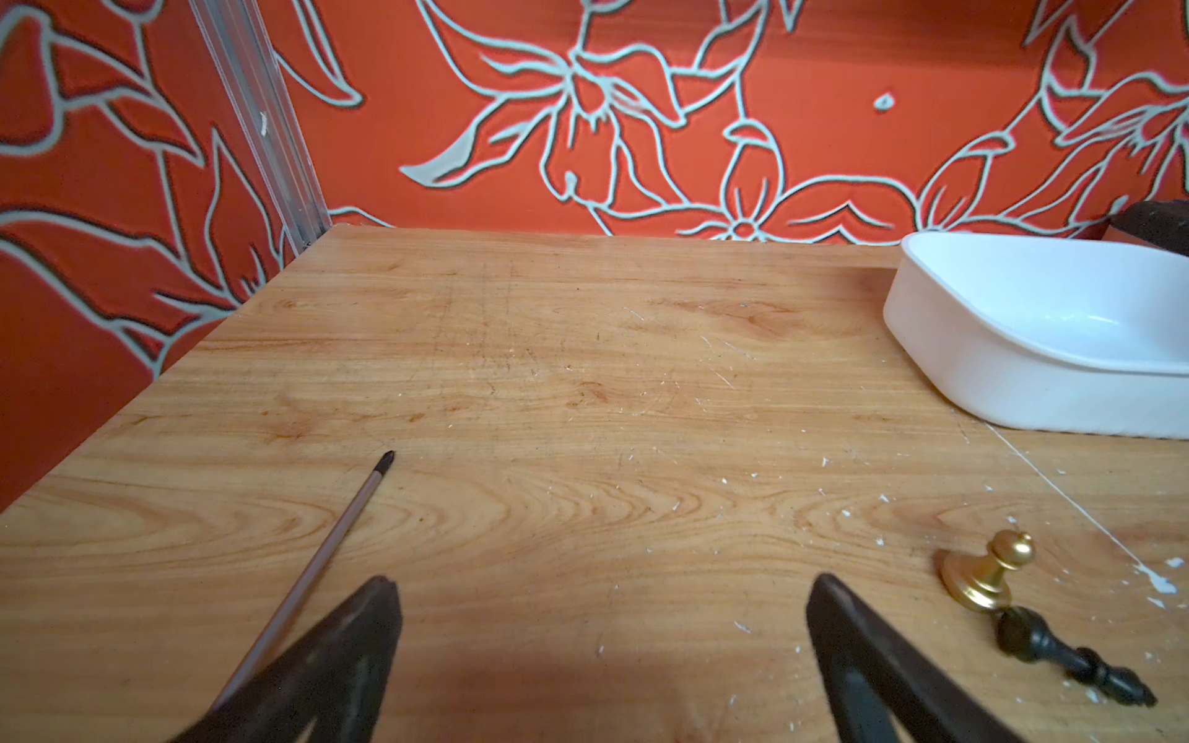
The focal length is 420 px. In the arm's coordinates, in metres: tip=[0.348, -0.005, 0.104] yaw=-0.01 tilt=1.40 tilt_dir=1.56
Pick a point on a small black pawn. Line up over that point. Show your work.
Small black pawn: at (1025, 638)
Spot straight below the gripper: (593, 728)
Offset right in the image ≈ 0.175 m
Offset up in the image ≈ 0.026 m
Image right, in the arm's axes = (cos(yaw), sin(yaw)) = (cos(-0.01), sin(-0.01)) = (1.000, -0.010)
Image up, in the arm's axes = (-sin(yaw), cos(yaw)) = (0.010, 1.000)
Move = offset right × image right + offset up × image up = 0.175 × (1.000, -0.010) + 0.026 × (0.010, 1.000) = (0.175, 0.024) m
New position = tip + move = (0.348, -0.005) + (0.175, 0.024) = (0.523, 0.019) m
Distance to move = √(0.175² + 0.024²) = 0.177 m
Lined up before the move (within 0.02 m)? 0.177 ≥ 0.02, so no
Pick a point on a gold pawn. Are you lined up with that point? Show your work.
Gold pawn: at (972, 576)
Spot straight below the gripper: (593, 728)
Offset right in the image ≈ 0.170 m
Offset up in the image ≈ 0.049 m
Image right, in the arm's axes = (cos(yaw), sin(yaw)) = (cos(-0.01), sin(-0.01)) = (1.000, -0.010)
Image up, in the arm's axes = (-sin(yaw), cos(yaw)) = (0.010, 1.000)
Move = offset right × image right + offset up × image up = 0.170 × (1.000, -0.010) + 0.049 × (0.010, 1.000) = (0.170, 0.047) m
New position = tip + move = (0.348, -0.005) + (0.170, 0.047) = (0.518, 0.042) m
Distance to move = √(0.170² + 0.047²) = 0.176 m
Lined up (within 0.02 m)? 0.176 ≥ 0.02, so no
